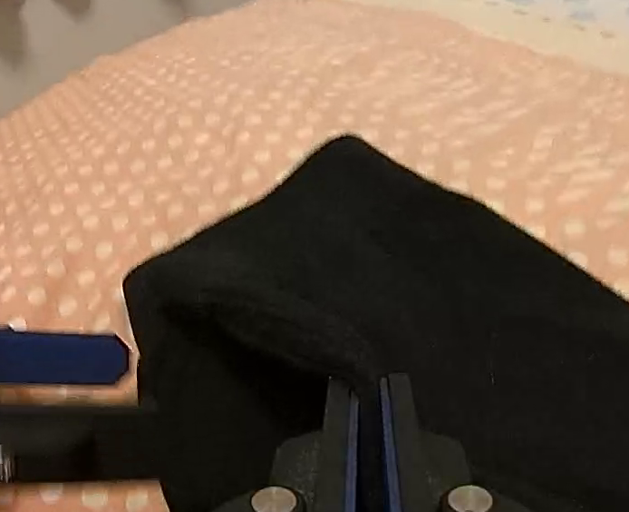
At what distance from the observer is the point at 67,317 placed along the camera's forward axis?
241 mm

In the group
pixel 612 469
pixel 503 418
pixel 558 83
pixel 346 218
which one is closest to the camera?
pixel 612 469

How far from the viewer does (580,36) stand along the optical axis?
366mm

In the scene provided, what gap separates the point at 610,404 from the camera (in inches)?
6.02

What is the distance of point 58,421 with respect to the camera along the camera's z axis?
110mm

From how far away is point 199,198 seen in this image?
28.8cm

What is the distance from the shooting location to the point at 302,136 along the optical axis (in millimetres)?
316

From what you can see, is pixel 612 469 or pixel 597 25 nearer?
pixel 612 469

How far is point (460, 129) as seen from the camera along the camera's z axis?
29.3 cm

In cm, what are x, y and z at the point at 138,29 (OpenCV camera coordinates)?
(-44.8, -55.7, 126.7)

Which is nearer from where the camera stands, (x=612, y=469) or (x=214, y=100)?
(x=612, y=469)

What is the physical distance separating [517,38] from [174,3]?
113.1 cm

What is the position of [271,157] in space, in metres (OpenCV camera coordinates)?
(-0.024, -0.054, 0.307)

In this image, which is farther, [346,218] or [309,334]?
[346,218]

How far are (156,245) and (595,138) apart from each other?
0.760 feet

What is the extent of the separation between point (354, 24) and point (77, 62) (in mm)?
1029

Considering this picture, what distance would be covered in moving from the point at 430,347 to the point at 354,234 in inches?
2.57

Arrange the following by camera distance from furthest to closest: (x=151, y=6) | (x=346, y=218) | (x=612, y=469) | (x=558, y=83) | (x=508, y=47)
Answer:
(x=151, y=6) → (x=508, y=47) → (x=558, y=83) → (x=346, y=218) → (x=612, y=469)

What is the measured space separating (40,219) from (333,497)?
0.293 m

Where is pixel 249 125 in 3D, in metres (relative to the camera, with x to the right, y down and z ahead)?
(-0.041, -0.080, 0.339)

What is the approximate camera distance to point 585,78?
316mm

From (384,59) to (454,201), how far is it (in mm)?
188

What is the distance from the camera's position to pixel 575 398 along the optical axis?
158 mm
